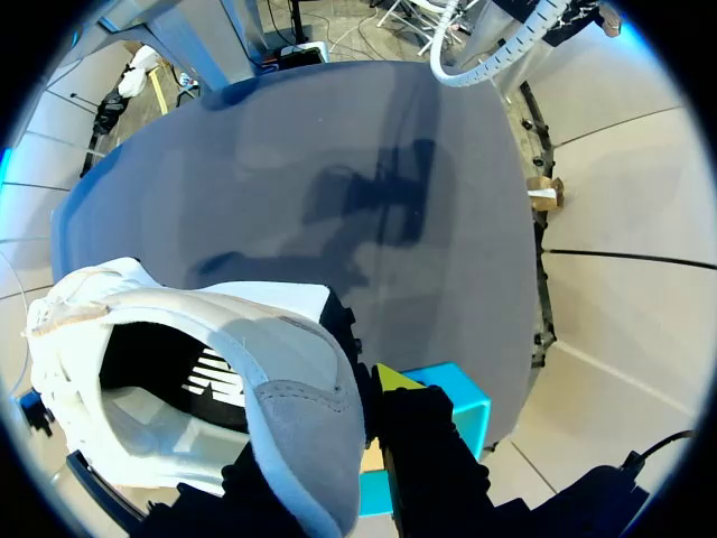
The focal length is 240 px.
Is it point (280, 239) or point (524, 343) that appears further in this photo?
point (524, 343)

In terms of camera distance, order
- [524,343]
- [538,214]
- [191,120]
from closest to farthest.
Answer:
[191,120], [524,343], [538,214]

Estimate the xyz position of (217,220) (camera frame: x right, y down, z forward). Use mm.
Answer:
(-250, -98, 368)

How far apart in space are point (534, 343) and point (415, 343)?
1.530 m

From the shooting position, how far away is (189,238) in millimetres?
366

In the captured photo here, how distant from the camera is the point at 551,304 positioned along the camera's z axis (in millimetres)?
1143

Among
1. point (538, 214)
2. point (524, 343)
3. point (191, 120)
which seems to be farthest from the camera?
point (538, 214)

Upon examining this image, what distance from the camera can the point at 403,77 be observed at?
1.169 ft

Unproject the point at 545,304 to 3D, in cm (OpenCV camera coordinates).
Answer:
(134.7, 21.3, 128.9)

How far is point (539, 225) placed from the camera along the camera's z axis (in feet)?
3.802

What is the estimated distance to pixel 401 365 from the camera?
41.5 cm

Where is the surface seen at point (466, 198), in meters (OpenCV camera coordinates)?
(0.206, -0.141, 0.393)

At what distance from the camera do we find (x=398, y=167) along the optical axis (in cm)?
38.0

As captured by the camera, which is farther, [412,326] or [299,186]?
[412,326]

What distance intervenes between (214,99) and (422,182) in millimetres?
478

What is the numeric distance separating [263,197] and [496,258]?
449 mm

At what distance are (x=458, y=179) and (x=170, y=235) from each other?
571mm

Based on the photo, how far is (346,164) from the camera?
37.4cm

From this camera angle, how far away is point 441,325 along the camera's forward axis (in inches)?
16.23

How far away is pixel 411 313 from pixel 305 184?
11.35 inches

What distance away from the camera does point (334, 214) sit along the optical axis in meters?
0.381

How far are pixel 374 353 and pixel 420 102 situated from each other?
494 millimetres
